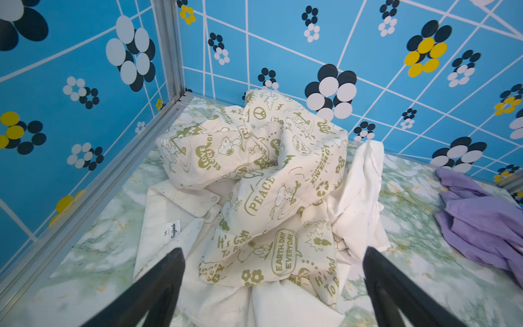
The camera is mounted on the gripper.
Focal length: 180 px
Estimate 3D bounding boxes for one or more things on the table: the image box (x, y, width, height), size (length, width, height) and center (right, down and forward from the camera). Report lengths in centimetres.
white cloth: [156, 90, 192, 217]; [36.5, 31.2, 15.8]; [-0.8, -0.7, 35.4] cm

